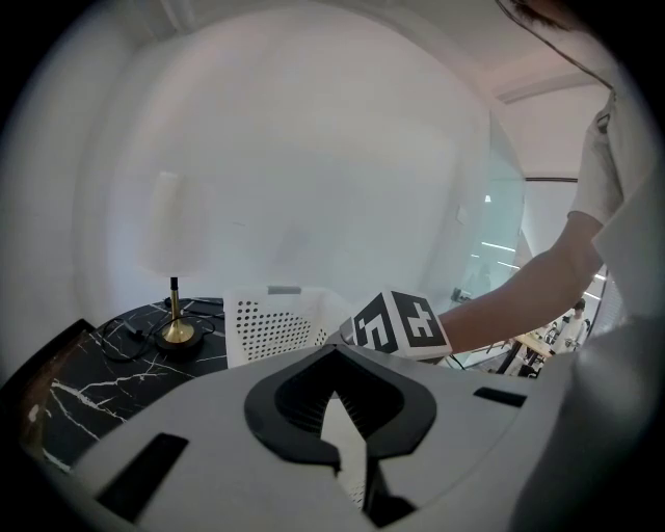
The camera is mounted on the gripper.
> Measure the surface at (248, 307) to the basket @ (275, 328), straight line. Use centimetres.
9 cm.
> When you look at this picture and think about how far things are from the camera, which would you say is nearer, the basket @ (275, 328) or the surface at (375, 209)?
The basket @ (275, 328).
> Not the pixel distance, the real one: how far is the surface at (290, 165) from the surface at (409, 197) in centimetres?
53 cm.
> am i right that the surface at (290, 165) is further from camera than the surface at (435, 160)
No.
> How far into the scene is the surface at (248, 307), counting from the camera in centimetres?
27 cm.
